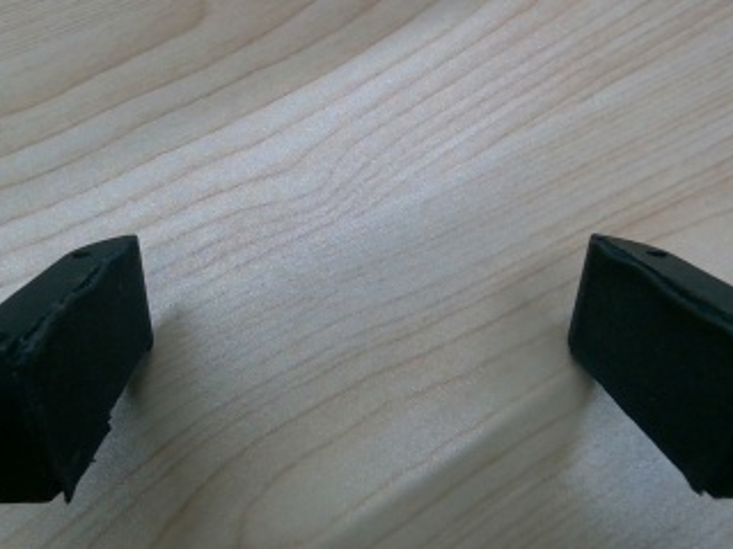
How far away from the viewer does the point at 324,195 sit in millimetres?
115

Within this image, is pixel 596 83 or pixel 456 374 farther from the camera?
pixel 596 83

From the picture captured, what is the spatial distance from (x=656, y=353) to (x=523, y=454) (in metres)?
0.032

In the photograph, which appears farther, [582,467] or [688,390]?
[582,467]

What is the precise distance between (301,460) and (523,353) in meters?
0.050

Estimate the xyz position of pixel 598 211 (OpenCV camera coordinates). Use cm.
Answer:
(5.4, -1.5, 12.0)

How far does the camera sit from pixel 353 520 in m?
0.090

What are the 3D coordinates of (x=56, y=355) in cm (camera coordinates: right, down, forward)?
(-4.1, 1.1, 6.2)

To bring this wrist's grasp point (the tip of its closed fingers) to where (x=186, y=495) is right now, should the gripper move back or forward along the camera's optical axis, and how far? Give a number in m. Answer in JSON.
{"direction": "back", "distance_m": 0.023}

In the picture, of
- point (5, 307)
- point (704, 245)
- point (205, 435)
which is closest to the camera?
point (5, 307)

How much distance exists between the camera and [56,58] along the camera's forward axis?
12.5cm

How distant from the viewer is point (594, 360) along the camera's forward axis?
9.4 centimetres

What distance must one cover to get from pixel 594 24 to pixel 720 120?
4.2cm

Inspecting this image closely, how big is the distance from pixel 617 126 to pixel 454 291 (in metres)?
0.065

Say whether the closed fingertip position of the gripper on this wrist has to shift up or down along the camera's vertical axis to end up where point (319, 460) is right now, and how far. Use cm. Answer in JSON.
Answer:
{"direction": "down", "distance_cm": 3.3}

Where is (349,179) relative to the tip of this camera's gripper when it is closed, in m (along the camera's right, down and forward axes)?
(-0.005, -0.024, 0.005)

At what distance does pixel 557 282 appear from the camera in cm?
11.2

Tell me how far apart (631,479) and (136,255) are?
10.0cm

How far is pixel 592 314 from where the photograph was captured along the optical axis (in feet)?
0.300

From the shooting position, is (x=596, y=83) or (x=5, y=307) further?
(x=596, y=83)

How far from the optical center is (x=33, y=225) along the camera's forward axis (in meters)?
0.106

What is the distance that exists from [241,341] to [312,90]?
0.223 ft

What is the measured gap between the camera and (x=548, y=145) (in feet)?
0.416

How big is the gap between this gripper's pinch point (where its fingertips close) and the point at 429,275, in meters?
0.013

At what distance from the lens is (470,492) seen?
0.307ft

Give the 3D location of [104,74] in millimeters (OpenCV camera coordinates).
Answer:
(-68, -52, 124)

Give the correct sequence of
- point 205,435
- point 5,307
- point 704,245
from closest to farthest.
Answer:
point 5,307
point 205,435
point 704,245
